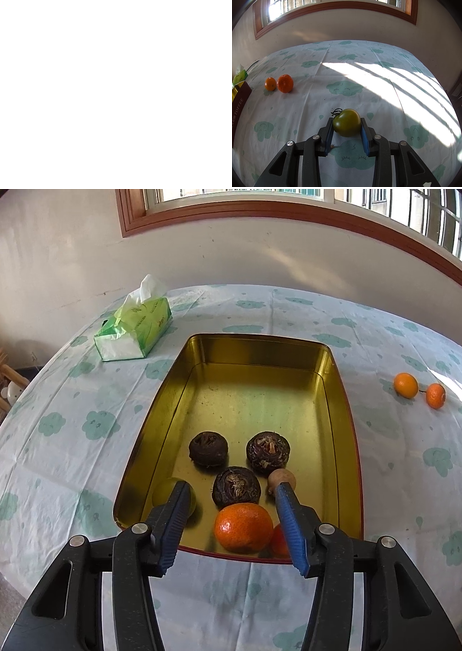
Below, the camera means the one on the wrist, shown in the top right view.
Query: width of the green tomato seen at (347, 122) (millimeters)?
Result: 34
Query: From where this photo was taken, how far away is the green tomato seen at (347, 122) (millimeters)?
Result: 96
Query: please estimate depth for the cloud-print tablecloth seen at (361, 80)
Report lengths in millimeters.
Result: 188
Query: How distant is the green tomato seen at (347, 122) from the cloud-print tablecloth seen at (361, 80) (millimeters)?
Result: 117
